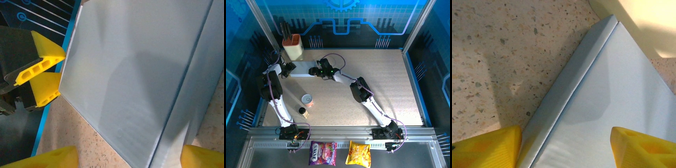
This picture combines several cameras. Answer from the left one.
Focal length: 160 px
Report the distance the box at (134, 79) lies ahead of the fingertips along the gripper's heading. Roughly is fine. Around 3 cm to go.
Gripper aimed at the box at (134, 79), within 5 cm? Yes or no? yes
